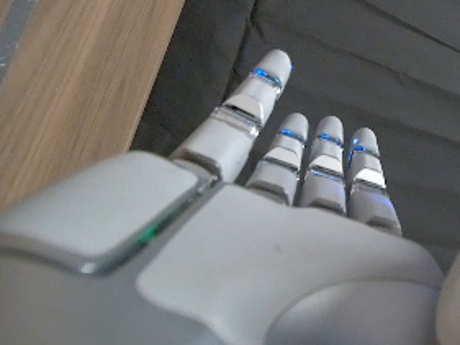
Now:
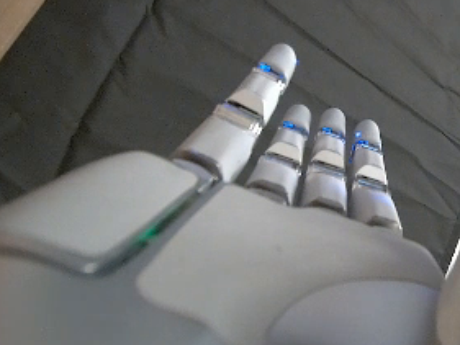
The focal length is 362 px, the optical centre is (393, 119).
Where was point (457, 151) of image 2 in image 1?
out of view
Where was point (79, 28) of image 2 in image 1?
[199, 50]
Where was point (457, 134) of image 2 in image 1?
out of view
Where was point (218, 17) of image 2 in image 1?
[306, 15]
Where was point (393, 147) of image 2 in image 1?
out of view
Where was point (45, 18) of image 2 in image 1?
[173, 47]
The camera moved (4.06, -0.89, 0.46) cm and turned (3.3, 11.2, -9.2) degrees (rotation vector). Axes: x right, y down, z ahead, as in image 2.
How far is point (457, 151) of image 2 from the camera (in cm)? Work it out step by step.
Match in image 1: out of view, so can't triangulate
Estimated depth ≈ 90.1 cm
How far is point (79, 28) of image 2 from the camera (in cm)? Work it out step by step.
Match in image 1: (199, 50)
Lens distortion: small, but non-square pixels can throw off triangulation
Estimated depth ≈ 48.0 cm
